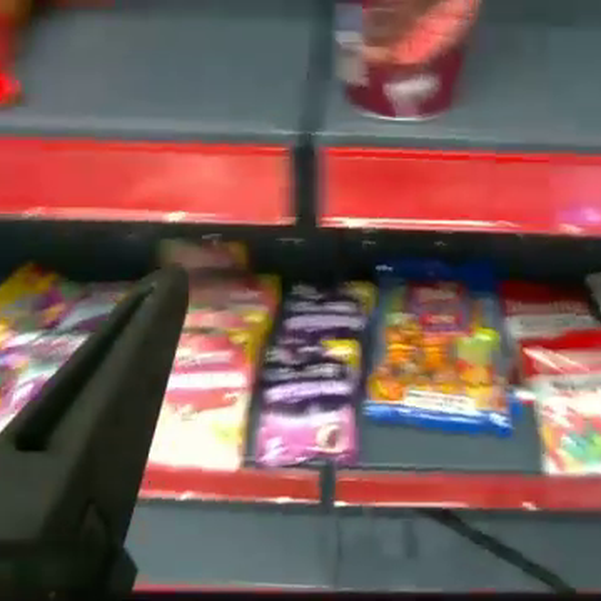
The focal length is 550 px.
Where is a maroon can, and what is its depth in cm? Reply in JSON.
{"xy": [401, 35], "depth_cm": 24.7}
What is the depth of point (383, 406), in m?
0.592
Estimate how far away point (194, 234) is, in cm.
72.0
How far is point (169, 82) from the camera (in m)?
0.301
